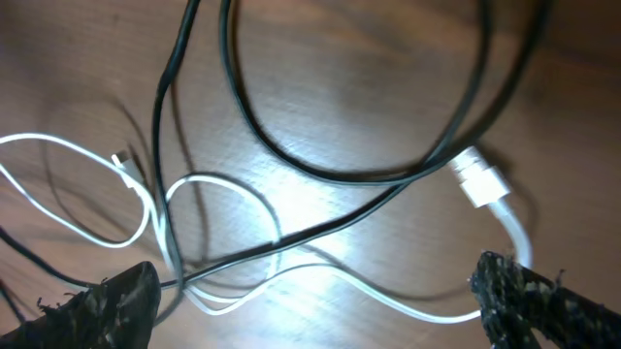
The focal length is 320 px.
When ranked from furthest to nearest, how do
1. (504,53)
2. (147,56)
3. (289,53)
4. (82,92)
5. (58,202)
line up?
1. (58,202)
2. (82,92)
3. (147,56)
4. (289,53)
5. (504,53)

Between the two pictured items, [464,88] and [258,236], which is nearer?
[464,88]

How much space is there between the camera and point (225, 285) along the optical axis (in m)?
0.223

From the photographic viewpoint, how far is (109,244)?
0.241 m

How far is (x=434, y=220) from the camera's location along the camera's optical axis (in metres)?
0.168

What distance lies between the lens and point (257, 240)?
20.3 centimetres

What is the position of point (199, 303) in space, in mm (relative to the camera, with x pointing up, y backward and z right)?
(-98, -236, -81)

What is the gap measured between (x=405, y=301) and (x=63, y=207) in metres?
0.258

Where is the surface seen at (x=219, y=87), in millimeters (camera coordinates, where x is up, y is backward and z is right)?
(48, -175, -49)

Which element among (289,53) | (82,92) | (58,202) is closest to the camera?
(289,53)

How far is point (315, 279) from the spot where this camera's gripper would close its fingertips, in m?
0.111

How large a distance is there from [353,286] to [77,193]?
0.211m

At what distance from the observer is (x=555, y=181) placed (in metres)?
0.146

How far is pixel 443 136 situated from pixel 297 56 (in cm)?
8.3

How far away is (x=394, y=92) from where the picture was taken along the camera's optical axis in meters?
0.152

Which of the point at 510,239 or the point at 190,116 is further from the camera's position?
the point at 190,116

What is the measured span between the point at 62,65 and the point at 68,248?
0.487 ft

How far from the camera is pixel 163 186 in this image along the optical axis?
208 millimetres

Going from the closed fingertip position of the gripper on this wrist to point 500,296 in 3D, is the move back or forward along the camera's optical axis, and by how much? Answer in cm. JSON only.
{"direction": "back", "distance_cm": 2.0}

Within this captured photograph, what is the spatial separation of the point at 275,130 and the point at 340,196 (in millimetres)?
52

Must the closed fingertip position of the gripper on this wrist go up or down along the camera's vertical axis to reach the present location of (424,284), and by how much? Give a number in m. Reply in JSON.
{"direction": "down", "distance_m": 0.030}

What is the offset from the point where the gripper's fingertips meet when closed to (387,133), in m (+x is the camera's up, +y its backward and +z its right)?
(0.055, -0.065, 0.041)

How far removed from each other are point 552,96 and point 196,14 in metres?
0.176

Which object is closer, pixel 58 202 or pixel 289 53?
pixel 289 53

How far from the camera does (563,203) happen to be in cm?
14.8

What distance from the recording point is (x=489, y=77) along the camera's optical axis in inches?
5.50

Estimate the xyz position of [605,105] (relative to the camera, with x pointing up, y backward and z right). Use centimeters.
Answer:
(2.9, -13.2, 12.6)
